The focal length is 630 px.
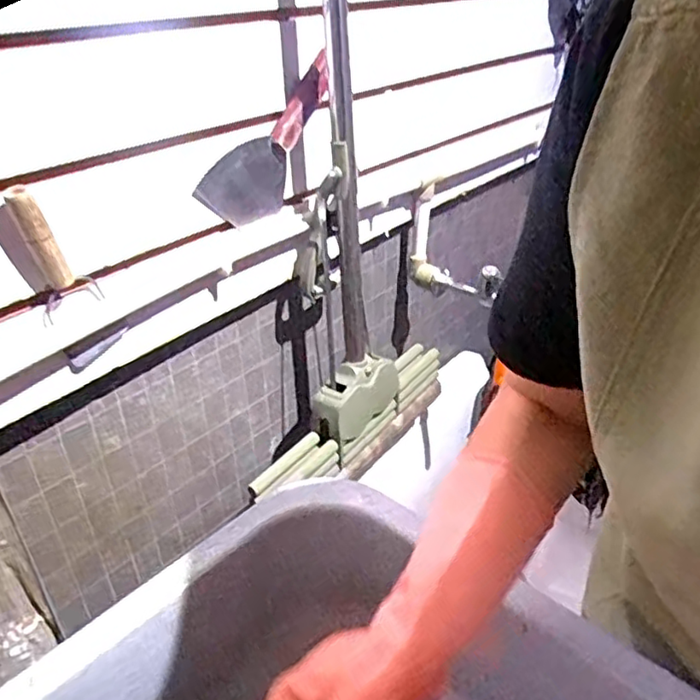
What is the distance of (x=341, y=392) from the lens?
2.578 ft

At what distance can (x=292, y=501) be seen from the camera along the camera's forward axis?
22.84 inches

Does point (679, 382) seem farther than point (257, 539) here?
No

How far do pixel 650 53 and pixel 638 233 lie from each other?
0.069 meters

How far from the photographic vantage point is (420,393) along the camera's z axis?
950 mm

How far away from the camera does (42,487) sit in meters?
0.616

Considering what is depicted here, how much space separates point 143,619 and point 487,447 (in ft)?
0.961

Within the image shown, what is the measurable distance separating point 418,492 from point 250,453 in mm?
412

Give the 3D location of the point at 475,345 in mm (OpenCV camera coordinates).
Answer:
(252, -9, 1269)

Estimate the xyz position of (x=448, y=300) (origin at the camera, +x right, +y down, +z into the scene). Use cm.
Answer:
(18.0, -9.0, 115.2)

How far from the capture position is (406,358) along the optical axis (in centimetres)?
95.5

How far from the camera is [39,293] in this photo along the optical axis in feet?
1.702

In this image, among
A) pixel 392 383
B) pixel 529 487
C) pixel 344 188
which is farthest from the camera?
pixel 392 383

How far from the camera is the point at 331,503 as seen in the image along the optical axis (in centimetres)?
59.2

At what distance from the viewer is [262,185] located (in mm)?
689

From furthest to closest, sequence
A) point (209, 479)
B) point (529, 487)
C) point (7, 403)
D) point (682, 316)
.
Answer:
1. point (209, 479)
2. point (7, 403)
3. point (529, 487)
4. point (682, 316)

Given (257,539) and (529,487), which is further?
(257,539)

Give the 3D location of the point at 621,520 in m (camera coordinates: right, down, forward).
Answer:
(0.143, 0.089, 0.330)

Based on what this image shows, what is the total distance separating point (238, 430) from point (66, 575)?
0.253 m

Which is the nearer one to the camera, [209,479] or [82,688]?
[82,688]

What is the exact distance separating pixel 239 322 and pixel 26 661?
0.433 metres

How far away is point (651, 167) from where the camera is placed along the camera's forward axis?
0.250 m

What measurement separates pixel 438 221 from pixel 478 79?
0.916ft
